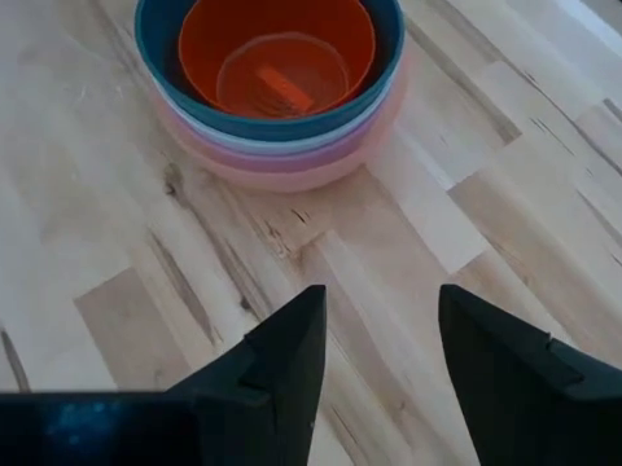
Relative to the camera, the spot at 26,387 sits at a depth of 27.8 cm.
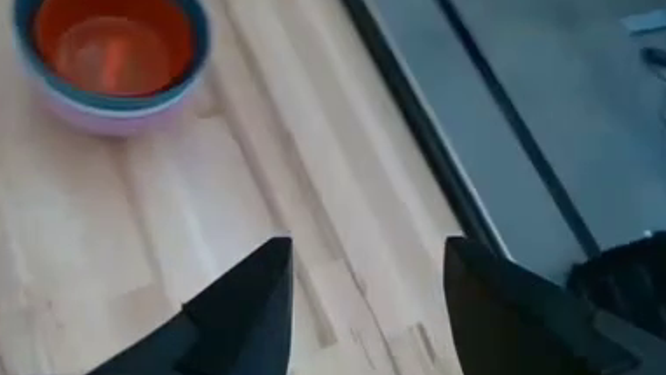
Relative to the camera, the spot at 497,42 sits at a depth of 202.5 cm.
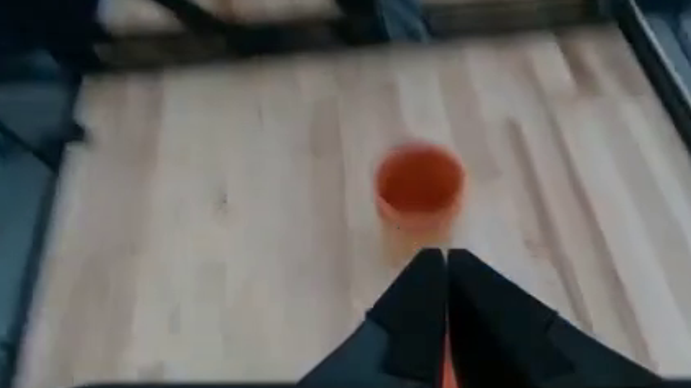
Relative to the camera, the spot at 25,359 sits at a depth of 51.8 cm.
